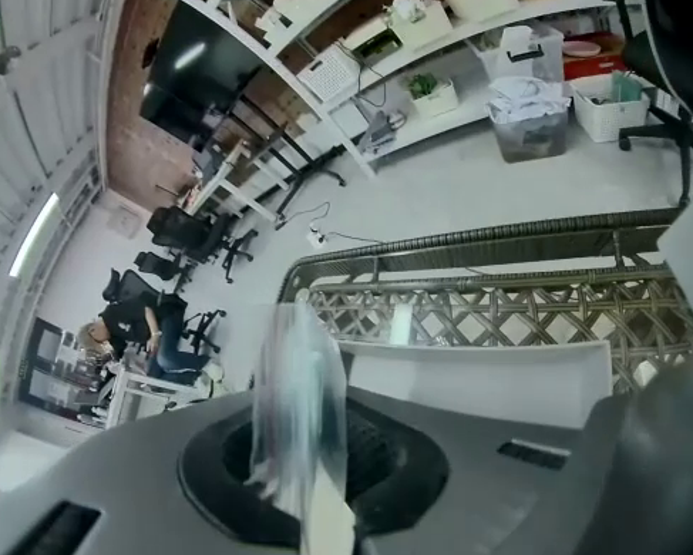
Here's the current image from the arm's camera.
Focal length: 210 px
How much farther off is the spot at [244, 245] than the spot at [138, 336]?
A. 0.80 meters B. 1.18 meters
B
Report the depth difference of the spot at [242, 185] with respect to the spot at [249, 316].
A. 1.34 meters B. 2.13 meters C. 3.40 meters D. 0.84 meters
D
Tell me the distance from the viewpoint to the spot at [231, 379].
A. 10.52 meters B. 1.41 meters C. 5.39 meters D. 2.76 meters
B
